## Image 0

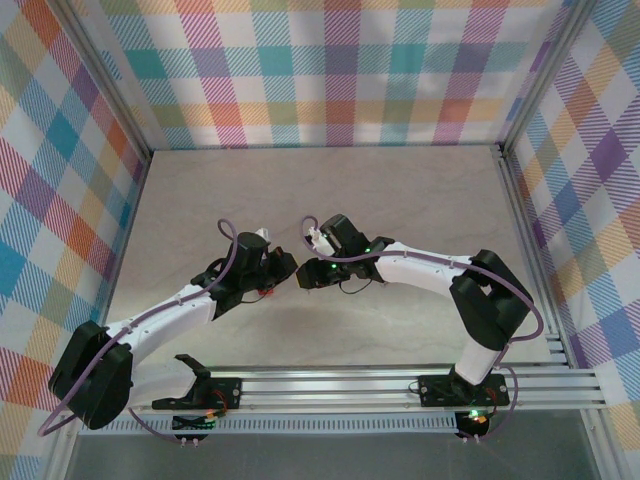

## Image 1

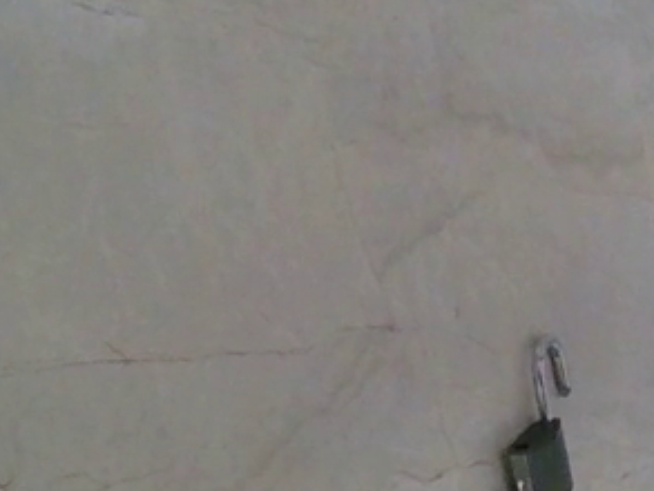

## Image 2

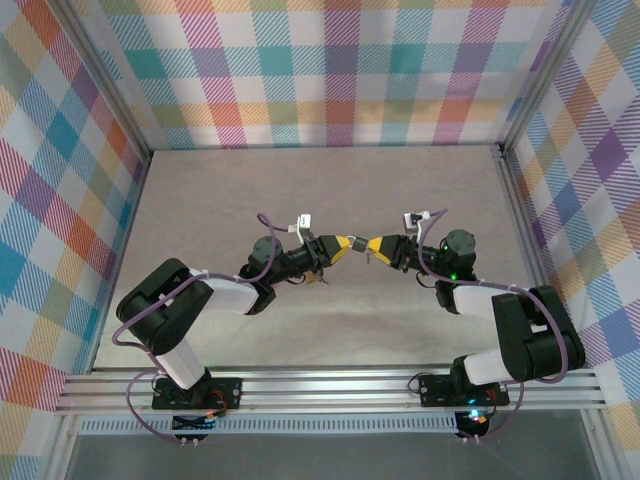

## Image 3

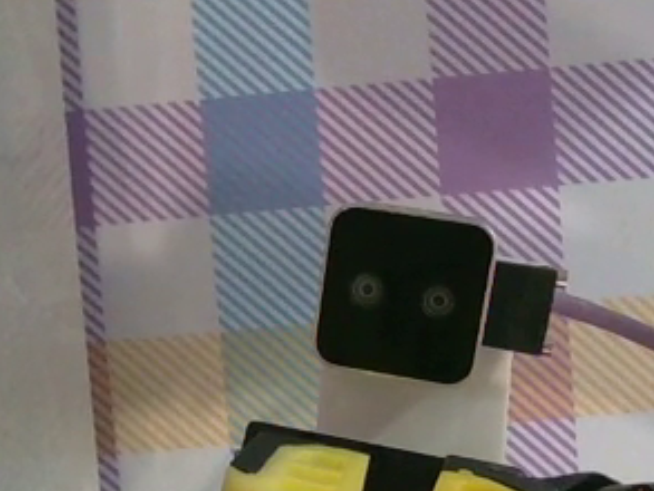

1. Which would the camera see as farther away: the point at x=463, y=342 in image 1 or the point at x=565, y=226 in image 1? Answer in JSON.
{"value": "point at x=565, y=226 in image 1"}
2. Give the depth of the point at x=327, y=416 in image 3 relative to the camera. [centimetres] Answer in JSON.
{"value_cm": 22.5}
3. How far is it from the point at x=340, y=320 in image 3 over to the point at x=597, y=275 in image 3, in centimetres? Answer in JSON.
{"value_cm": 48.2}
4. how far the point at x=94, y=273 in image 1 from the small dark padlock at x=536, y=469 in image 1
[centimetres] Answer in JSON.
{"value_cm": 18.4}
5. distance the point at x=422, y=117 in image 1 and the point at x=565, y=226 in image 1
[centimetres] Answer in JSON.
{"value_cm": 9.8}
